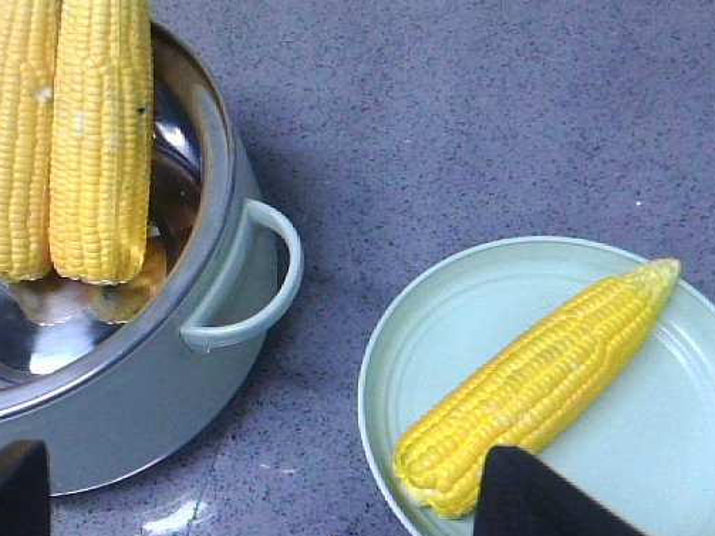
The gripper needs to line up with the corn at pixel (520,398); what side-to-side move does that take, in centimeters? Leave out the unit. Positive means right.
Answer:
+12.0
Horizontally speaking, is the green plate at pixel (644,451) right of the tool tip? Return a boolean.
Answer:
true
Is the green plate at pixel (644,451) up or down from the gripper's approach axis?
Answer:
down
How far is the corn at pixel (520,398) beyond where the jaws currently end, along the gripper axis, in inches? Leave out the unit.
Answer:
7.7
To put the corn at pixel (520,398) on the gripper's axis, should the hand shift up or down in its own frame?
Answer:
down
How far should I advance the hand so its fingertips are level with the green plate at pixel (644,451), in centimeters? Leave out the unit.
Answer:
20.8
